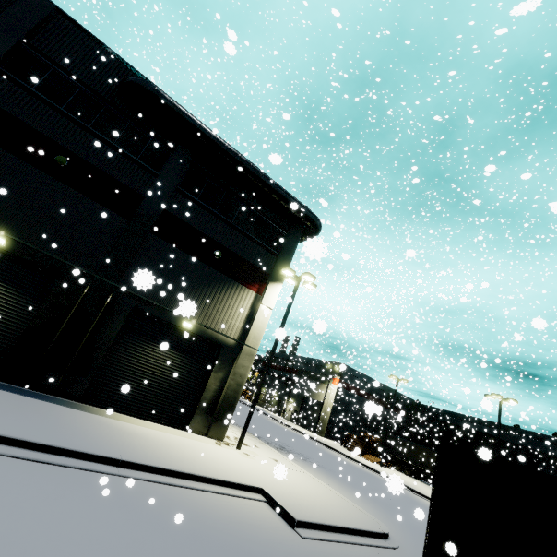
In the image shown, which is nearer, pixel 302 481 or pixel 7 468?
pixel 7 468

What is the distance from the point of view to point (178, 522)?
18.5ft

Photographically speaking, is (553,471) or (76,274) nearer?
(76,274)

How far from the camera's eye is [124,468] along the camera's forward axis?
324 inches

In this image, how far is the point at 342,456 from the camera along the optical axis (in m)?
31.3

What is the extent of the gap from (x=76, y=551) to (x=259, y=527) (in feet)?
16.1

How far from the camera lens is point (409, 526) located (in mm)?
14147

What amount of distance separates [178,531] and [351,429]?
149ft

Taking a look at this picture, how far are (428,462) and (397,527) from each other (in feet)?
97.1

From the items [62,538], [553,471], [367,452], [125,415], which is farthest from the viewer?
[553,471]

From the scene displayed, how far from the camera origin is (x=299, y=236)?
1951 cm

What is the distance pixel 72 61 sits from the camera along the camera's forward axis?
13.5m

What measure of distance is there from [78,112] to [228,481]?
16.6 meters

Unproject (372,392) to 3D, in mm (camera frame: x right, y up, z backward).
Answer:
(15603, -19001, -49357)

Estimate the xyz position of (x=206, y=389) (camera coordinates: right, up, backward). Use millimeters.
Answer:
(-3734, -5713, -15205)

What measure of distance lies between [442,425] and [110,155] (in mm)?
49354

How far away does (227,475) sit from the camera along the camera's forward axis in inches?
406

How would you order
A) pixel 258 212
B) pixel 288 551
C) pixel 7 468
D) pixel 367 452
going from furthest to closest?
pixel 367 452 > pixel 258 212 > pixel 288 551 > pixel 7 468

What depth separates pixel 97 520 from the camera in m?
5.71

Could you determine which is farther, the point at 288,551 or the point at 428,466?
the point at 428,466

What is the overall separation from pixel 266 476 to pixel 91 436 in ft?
22.3

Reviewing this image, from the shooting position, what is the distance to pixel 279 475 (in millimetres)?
2572

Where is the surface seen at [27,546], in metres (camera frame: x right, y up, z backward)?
(-3.81, -4.06, -4.48)
